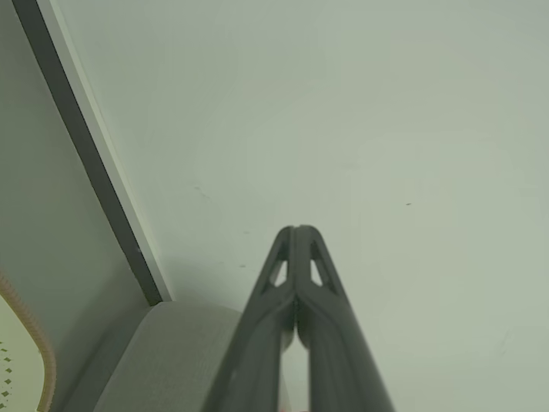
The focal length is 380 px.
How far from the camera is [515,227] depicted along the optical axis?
649 millimetres

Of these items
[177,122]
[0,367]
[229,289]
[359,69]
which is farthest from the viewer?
[229,289]

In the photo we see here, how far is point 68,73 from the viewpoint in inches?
24.64

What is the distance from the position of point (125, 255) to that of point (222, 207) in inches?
9.83

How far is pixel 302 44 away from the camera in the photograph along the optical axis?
56.2 cm

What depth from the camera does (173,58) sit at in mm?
603

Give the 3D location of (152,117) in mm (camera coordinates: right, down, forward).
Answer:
(-211, -154, 656)

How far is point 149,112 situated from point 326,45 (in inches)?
12.52

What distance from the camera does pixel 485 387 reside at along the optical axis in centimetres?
86.5

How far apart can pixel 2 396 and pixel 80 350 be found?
9.96 inches

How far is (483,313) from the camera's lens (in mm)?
754

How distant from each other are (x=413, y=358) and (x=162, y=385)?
1.939 ft

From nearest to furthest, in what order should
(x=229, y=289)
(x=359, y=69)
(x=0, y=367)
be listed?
(x=0, y=367), (x=359, y=69), (x=229, y=289)

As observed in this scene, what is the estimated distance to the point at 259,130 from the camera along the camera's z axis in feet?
2.094

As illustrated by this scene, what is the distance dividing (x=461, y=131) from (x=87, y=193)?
0.684 metres

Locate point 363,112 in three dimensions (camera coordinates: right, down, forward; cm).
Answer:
(14.7, -15.2, 59.5)

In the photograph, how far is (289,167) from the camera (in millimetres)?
663

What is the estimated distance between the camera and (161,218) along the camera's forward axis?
2.487 feet

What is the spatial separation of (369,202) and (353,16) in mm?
310

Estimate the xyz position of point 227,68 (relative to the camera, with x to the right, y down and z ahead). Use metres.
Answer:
(-0.073, -0.218, 0.598)

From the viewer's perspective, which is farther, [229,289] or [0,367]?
[229,289]

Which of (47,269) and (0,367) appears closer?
(0,367)

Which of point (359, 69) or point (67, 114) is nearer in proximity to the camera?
point (359, 69)
